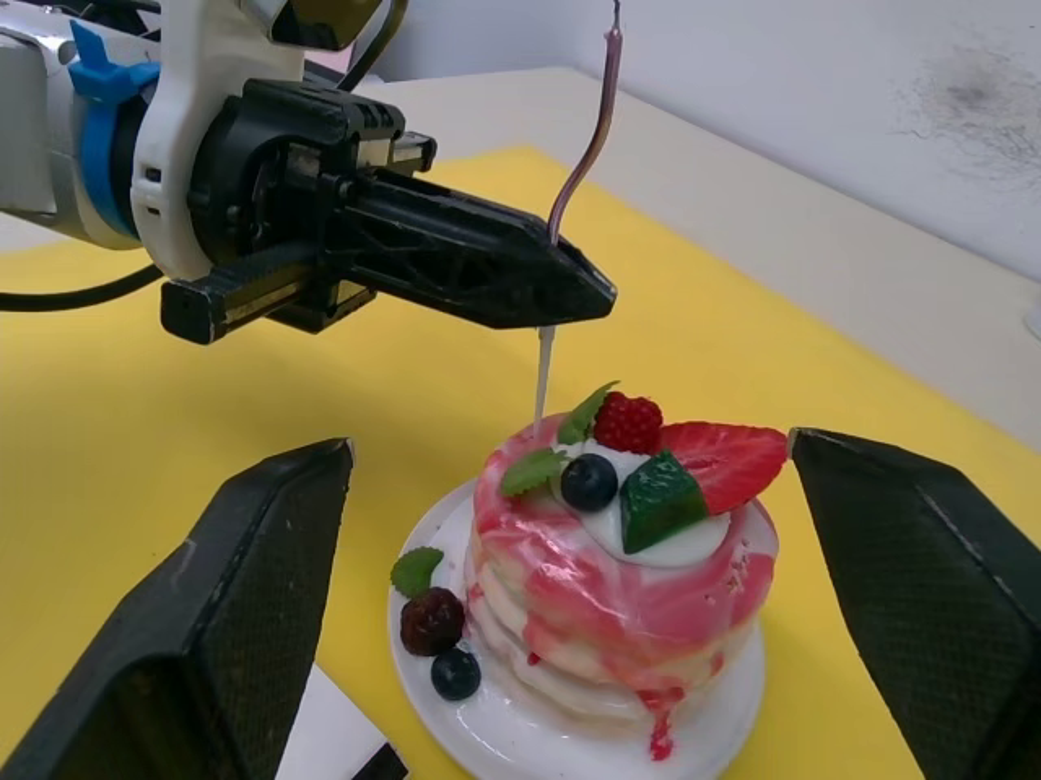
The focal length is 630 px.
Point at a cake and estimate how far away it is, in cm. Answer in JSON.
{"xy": [623, 553], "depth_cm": 15.2}
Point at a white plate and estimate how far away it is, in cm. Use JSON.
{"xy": [496, 735], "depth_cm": 17.3}
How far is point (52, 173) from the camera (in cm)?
17.2
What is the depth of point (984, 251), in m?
0.54
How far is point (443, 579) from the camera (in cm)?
20.5
